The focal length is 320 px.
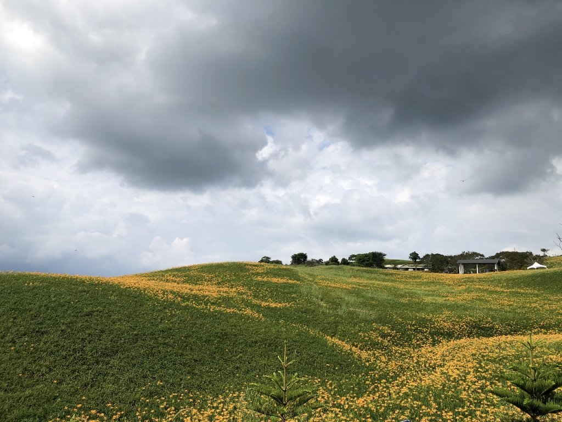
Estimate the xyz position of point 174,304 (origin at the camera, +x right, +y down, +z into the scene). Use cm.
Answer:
(-838, 734, 2480)

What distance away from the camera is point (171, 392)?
592 inches

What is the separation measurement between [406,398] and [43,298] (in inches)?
944

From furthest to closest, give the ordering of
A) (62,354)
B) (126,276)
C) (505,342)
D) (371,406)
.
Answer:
(126,276) > (505,342) > (62,354) > (371,406)

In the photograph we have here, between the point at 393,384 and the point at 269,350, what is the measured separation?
730 cm

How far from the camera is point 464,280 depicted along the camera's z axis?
55.9 metres

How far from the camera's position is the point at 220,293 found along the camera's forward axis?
30984 mm

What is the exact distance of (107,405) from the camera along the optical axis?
13.8m

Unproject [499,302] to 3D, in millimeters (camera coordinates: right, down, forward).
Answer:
(25367, 10599, 36656)

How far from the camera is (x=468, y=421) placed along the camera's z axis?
11961 mm

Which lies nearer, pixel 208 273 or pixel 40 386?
pixel 40 386

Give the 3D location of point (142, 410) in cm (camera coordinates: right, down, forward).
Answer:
(-596, 861, 1364)

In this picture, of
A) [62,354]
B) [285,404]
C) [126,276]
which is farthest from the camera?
[126,276]

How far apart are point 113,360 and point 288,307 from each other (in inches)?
634

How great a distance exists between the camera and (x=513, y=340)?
22.3 meters

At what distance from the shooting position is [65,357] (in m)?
16.4

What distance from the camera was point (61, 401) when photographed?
44.9 ft

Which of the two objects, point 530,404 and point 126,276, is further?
point 126,276

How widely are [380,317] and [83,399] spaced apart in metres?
23.2

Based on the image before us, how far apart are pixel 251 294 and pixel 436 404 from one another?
73.2 feet

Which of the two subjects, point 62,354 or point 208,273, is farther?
point 208,273

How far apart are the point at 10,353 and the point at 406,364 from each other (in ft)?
71.7

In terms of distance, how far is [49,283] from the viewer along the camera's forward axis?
83.4ft
